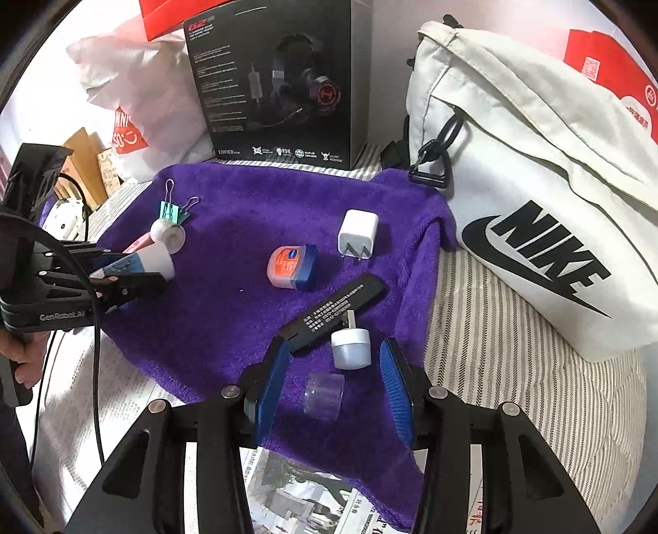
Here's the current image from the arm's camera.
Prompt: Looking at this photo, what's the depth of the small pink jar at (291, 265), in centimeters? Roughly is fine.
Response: 18 centimeters.

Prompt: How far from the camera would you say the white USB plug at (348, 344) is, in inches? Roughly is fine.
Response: 6 inches.

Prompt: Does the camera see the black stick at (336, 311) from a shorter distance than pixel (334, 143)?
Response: Yes.

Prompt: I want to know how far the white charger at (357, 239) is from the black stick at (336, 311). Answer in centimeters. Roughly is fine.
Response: 6 centimeters.

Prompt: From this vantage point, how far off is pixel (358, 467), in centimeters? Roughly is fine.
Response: 9 centimeters.

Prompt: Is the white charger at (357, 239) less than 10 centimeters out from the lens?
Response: No.

